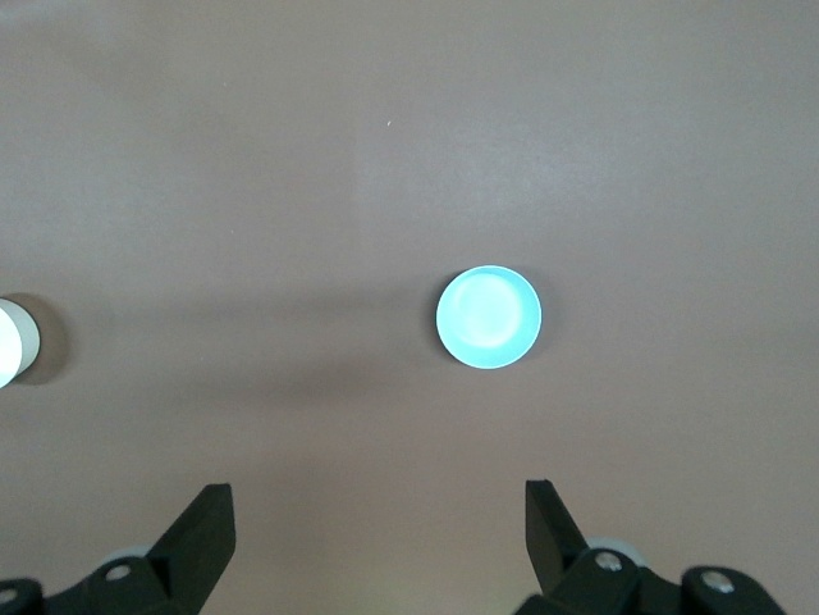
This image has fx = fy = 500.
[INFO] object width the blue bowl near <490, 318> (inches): 4.9
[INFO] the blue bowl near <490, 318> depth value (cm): 60.6
